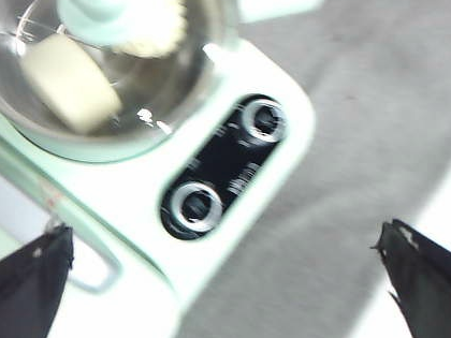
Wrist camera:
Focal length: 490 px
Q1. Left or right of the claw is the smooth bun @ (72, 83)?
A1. left

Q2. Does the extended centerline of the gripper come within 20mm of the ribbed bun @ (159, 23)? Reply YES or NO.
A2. NO

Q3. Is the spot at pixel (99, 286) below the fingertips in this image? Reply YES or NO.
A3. YES

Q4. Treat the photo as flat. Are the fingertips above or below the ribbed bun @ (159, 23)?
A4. below

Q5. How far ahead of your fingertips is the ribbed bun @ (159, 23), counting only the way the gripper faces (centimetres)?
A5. 21.5

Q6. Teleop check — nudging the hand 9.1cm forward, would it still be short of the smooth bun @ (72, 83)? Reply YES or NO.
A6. YES

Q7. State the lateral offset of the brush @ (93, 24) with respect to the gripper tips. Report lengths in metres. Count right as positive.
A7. -0.073

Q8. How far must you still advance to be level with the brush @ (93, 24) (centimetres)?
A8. 15.8

